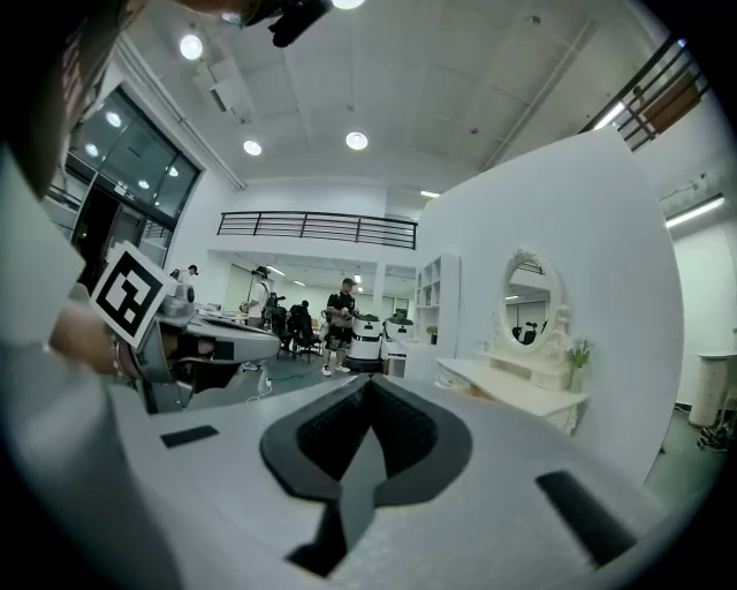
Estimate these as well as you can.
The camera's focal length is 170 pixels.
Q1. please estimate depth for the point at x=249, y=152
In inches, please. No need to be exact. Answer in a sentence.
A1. The range from the camera to the point at x=249, y=152 is 141 in.

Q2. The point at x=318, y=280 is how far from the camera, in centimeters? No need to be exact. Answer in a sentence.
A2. The depth of the point at x=318, y=280 is 576 cm.

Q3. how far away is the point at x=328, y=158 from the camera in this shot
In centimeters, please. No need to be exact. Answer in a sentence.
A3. Looking through the camera, the point at x=328, y=158 is about 424 cm away.

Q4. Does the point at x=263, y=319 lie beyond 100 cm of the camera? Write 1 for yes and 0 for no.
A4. 1

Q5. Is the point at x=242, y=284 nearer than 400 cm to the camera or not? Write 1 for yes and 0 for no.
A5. 0

